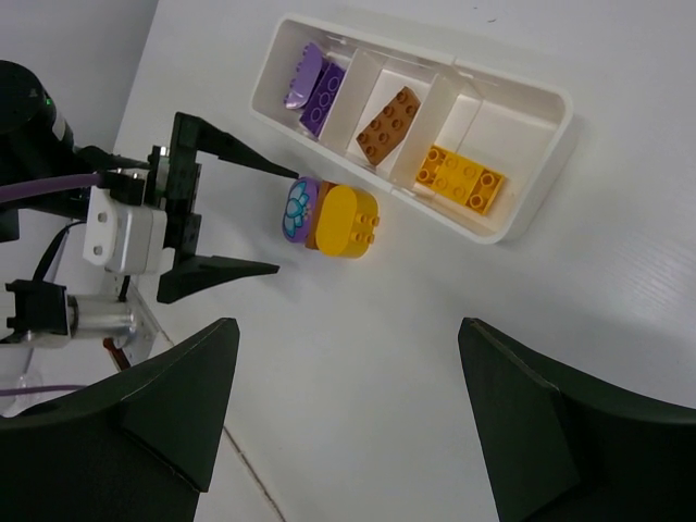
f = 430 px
In three-dimensional space, how far apart are the brown brick at (389, 123) and the yellow-orange brick at (459, 177)? (Unit: millimetres) No need to be exact. Say it as you would aloud.
=> Eighty-eight millimetres
How far does the camera sit from the yellow-orange brick at (459, 177)? (Unit: millimetres) No need to be exact. Say it as you would aloud.
=> Three hundred thirteen millimetres
From where this photo was taken, how far away is the brown brick at (389, 123)? (Unit: millimetres) No need to be exact. Say it as you would aloud.
=> Three hundred sixty-two millimetres
